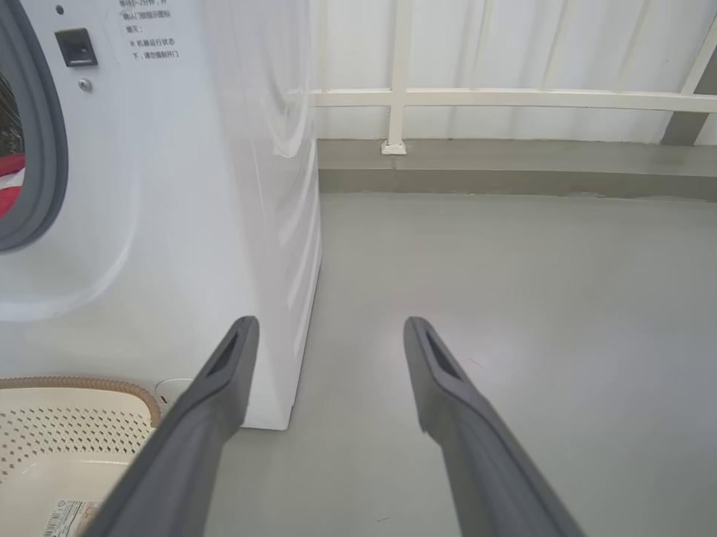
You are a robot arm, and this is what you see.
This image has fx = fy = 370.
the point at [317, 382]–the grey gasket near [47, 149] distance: 45.0 cm.
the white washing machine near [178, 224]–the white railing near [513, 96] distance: 109.7 cm.
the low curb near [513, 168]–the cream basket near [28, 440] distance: 120.8 cm.
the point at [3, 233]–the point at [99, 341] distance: 14.0 cm.
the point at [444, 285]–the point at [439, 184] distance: 42.5 cm.
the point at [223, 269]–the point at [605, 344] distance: 66.2 cm.
